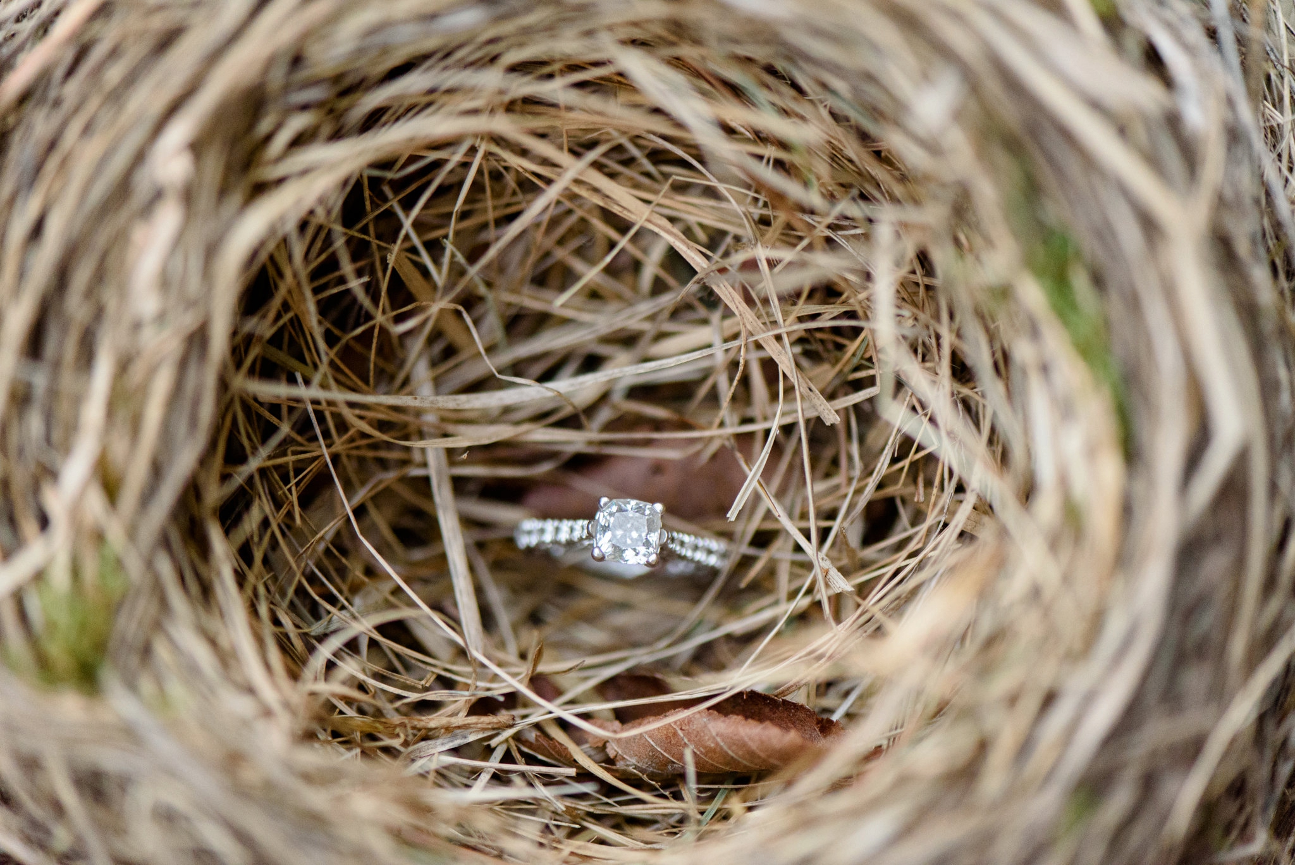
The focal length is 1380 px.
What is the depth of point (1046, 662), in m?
0.088
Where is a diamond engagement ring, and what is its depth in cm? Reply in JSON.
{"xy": [625, 541], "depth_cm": 12.5}
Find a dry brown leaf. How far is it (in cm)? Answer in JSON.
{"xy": [720, 736], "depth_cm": 10.9}
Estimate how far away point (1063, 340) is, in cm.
8.9
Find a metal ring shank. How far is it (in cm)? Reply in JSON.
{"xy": [583, 537], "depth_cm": 12.7}
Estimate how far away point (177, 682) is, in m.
0.092
